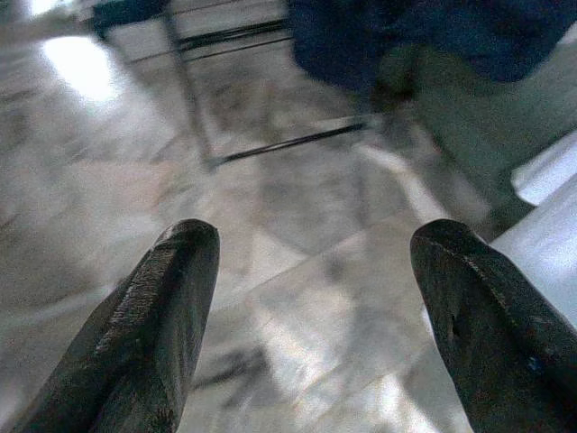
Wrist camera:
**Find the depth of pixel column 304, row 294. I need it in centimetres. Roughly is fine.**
81 centimetres.

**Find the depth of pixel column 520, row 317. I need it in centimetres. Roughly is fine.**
6 centimetres.

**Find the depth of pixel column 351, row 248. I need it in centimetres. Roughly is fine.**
87 centimetres.

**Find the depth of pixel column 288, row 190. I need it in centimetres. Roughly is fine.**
97 centimetres.

